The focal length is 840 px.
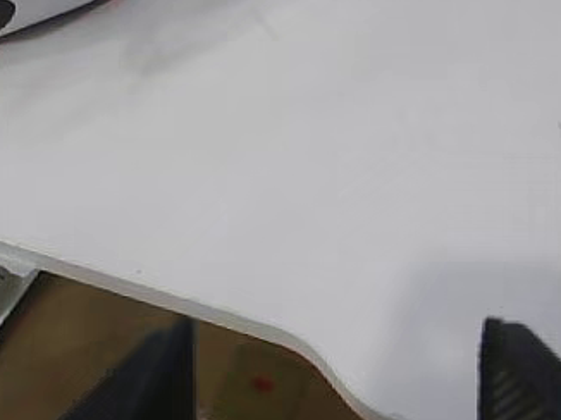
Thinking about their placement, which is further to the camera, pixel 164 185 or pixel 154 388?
pixel 164 185

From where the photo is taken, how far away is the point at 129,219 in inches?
17.85

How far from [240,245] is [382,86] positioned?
13.7 centimetres

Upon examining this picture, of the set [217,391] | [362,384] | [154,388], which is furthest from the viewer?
[217,391]

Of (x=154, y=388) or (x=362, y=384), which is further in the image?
(x=362, y=384)

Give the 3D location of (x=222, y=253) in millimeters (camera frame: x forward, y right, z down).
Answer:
(434, -29, 22)

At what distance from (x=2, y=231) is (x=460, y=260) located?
0.782 feet

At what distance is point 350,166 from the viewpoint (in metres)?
0.46

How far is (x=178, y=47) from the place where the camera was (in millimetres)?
534

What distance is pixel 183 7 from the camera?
557 mm

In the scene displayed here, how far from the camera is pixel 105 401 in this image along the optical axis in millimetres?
96

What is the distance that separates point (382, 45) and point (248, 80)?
0.09m

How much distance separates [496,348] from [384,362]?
28.8cm

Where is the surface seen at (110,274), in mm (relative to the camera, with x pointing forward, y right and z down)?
(434, -85, 32)

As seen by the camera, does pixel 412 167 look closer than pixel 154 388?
No

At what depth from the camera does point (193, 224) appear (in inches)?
17.61

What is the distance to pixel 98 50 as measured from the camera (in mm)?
538

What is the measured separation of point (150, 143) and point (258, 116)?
0.06 m

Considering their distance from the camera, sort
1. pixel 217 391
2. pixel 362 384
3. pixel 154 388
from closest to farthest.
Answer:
1. pixel 154 388
2. pixel 362 384
3. pixel 217 391

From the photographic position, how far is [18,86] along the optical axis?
1.712ft

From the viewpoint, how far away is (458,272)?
1.360 ft

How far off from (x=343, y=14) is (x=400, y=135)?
0.11 metres

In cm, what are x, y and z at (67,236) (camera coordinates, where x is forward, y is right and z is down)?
(45.0, -11.0, 1.4)
